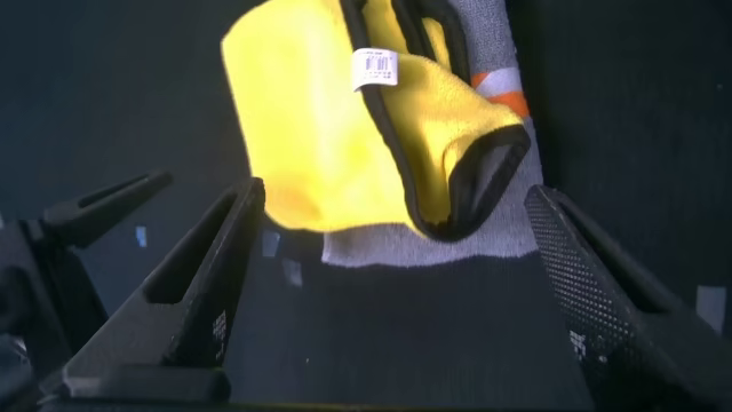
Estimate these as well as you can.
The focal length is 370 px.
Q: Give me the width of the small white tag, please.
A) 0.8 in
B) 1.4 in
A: A
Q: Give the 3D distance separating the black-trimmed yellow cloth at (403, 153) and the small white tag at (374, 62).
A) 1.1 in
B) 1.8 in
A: B
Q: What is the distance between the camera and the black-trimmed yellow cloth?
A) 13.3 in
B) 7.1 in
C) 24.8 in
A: B
